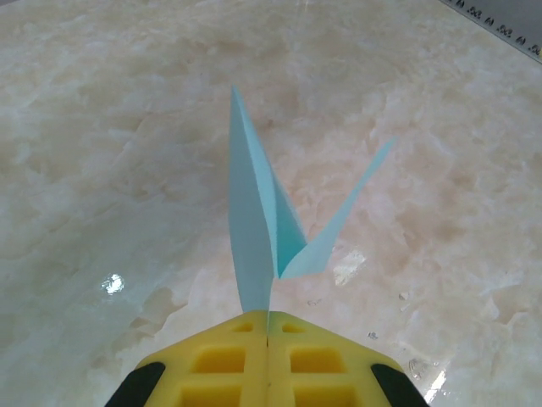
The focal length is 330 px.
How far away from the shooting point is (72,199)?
0.299 m

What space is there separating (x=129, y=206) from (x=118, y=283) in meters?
0.070

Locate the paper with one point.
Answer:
(252, 230)

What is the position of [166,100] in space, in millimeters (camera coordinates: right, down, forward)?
(-109, -116, 364)

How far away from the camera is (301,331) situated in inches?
3.07

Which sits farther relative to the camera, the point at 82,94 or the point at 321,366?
the point at 82,94

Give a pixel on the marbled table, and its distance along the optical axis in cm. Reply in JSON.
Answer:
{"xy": [102, 127], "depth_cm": 33.8}

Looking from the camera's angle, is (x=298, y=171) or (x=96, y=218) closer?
(x=96, y=218)

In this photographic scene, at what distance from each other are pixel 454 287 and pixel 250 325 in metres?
0.284

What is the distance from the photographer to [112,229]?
291 millimetres

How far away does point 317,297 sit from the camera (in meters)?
0.284

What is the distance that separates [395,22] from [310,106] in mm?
220

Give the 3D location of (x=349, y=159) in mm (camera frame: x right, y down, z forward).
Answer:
(89, -49, 354)

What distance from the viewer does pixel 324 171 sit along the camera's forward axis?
0.344 meters

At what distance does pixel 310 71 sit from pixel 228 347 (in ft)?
1.298

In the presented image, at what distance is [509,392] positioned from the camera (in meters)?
0.265

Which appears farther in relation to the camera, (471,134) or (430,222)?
(471,134)

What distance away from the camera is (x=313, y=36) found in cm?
44.0

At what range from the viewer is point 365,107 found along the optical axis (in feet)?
1.284
